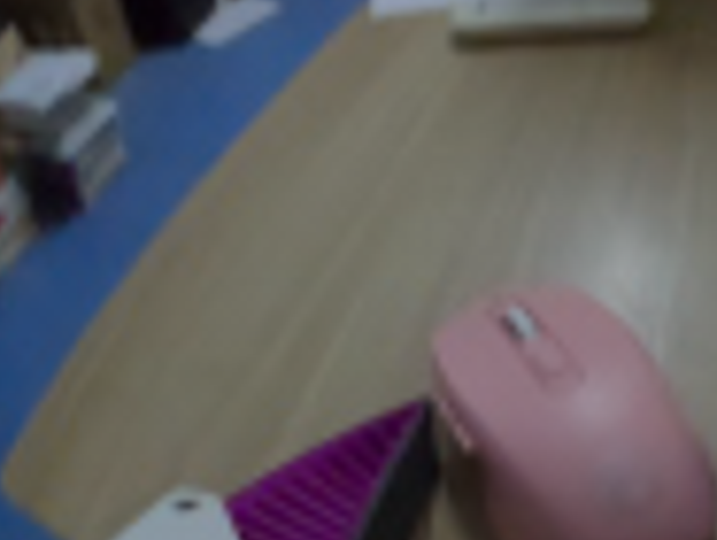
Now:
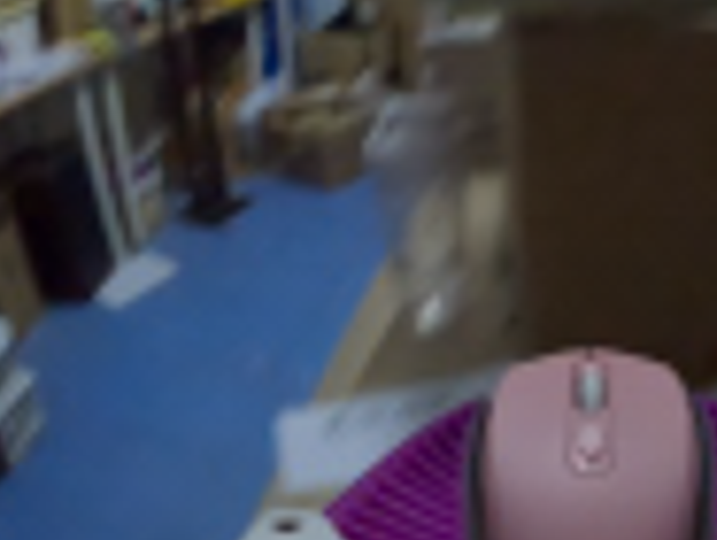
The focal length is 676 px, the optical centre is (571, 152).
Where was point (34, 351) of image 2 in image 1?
[122, 90]
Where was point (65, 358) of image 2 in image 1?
[156, 97]
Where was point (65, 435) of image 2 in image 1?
[147, 166]
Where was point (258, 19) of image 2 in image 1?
out of view
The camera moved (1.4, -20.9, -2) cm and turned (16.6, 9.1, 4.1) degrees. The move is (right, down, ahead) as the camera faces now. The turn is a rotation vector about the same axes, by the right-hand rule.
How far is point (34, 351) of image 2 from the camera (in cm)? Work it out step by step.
Match in image 1: (122, 90)
Lens distortion: too large to triangulate
Estimated depth ~ 149.4 cm
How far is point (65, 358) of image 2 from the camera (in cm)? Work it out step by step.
Match in image 1: (156, 97)
Lens distortion: too large to triangulate
Estimated depth ~ 149.5 cm
